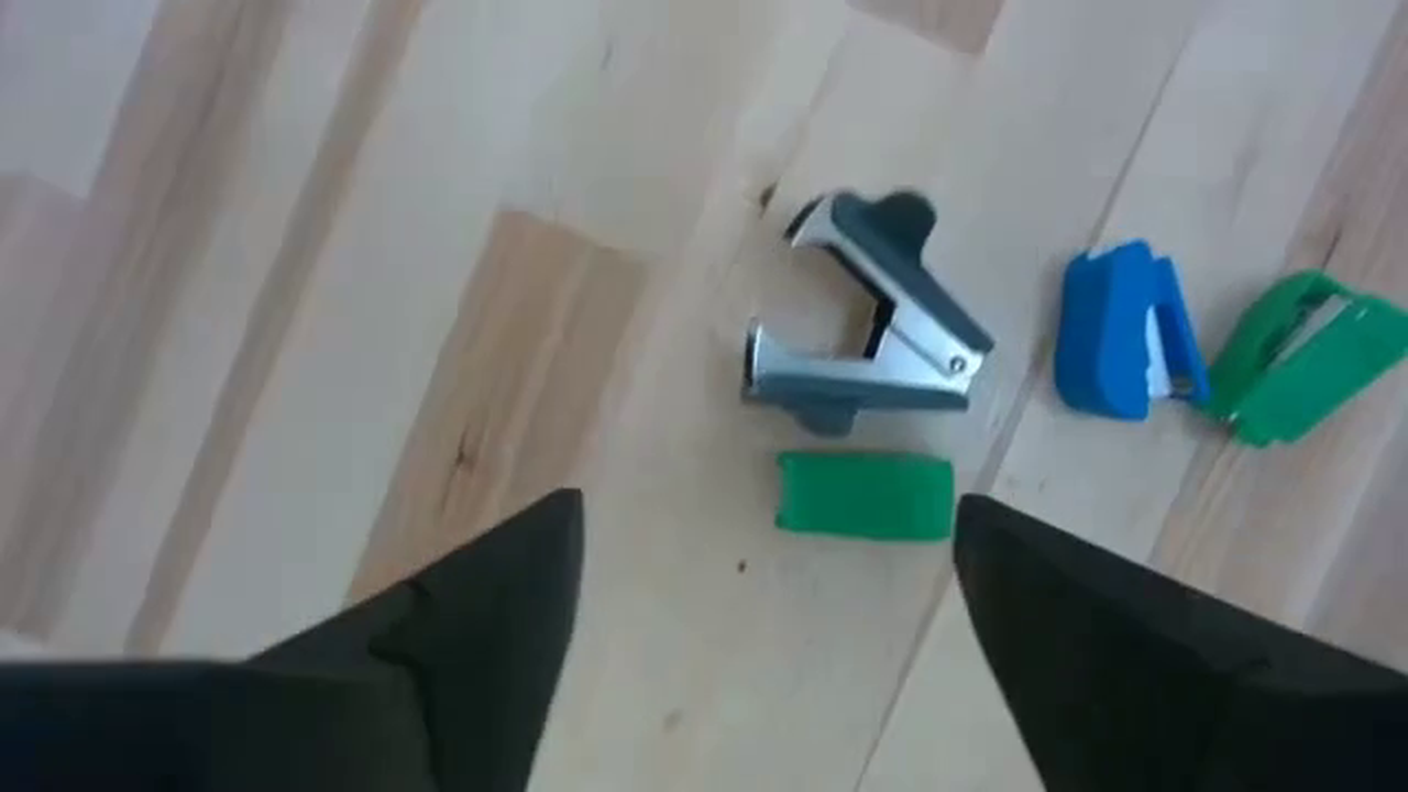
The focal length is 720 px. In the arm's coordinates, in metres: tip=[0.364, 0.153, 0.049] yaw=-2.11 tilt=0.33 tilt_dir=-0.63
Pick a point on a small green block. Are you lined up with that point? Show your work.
Small green block: at (865, 493)
Going straight down, the gripper lands at: (743, 471)
Gap right in the image: about 0.023 m
Gap up in the image: about -0.002 m
Image right, in the arm's axes = (cos(yaw), sin(yaw)) = (cos(-2.11), sin(-2.11)) = (-0.513, -0.858)
Image up, in the arm's axes = (-sin(yaw), cos(yaw)) = (0.858, -0.513)
Move = gap right * image right + gap up * image up = 0.023 * (-0.513, -0.858) + (-0.002) * (0.858, -0.513) = (-0.014, -0.019) m
Goal = tip + move = (0.364, 0.153) + (-0.014, -0.019) = (0.350, 0.134) m
Length of the move = sqrt((-0.014)^2 + (-0.019)^2) = 0.024 m
Lined up (within 0.02 m)? 0.024 >= 0.02, so no
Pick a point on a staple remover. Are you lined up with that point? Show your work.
Staple remover: at (920, 331)
Going straight down, the gripper lands at: (743, 471)
Gap right in the image: about 0.037 m
Gap up in the image: about 0.032 m
Image right, in the arm's axes = (cos(yaw), sin(yaw)) = (cos(-2.11), sin(-2.11)) = (-0.513, -0.858)
Image up, in the arm's axes = (-sin(yaw), cos(yaw)) = (0.858, -0.513)
Move = gap right * image right + gap up * image up = 0.037 * (-0.513, -0.858) + 0.032 * (0.858, -0.513) = (0.008, -0.048) m
Goal = tip + move = (0.364, 0.153) + (0.008, -0.048) = (0.372, 0.105) m
Length of the move = sqrt(0.008^2 + (-0.048)^2) = 0.049 m
Lined up (within 0.02 m)? 0.049 >= 0.02, so no
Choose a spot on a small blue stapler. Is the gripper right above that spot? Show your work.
Small blue stapler: at (1127, 331)
Going straight down, the gripper lands at: (743, 471)
Gap right in the image: about 0.082 m
Gap up in the image: about 0.033 m
Image right, in the arm's axes = (cos(yaw), sin(yaw)) = (cos(-2.11), sin(-2.11)) = (-0.513, -0.858)
Image up, in the arm's axes = (-sin(yaw), cos(yaw)) = (0.858, -0.513)
Move = gap right * image right + gap up * image up = 0.082 * (-0.513, -0.858) + 0.033 * (0.858, -0.513) = (-0.014, -0.087) m
Goal = tip + move = (0.364, 0.153) + (-0.014, -0.087) = (0.350, 0.066) m
Length of the move = sqrt((-0.014)^2 + (-0.087)^2) = 0.088 m
Lined up (within 0.02 m)? 0.088 >= 0.02, so no
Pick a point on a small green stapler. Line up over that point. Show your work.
Small green stapler: at (1299, 350)
Going straight down, the gripper lands at: (743, 471)
Gap right in the image: about 0.118 m
Gap up in the image: about 0.029 m
Image right, in the arm's axes = (cos(yaw), sin(yaw)) = (cos(-2.11), sin(-2.11)) = (-0.513, -0.858)
Image up, in the arm's axes = (-sin(yaw), cos(yaw)) = (0.858, -0.513)
Move = gap right * image right + gap up * image up = 0.118 * (-0.513, -0.858) + 0.029 * (0.858, -0.513) = (-0.036, -0.116) m
Goal = tip + move = (0.364, 0.153) + (-0.036, -0.116) = (0.328, 0.037) m
Length of the move = sqrt((-0.036)^2 + (-0.116)^2) = 0.121 m
Already lined up (within 0.02 m)? 0.121 >= 0.02, so no
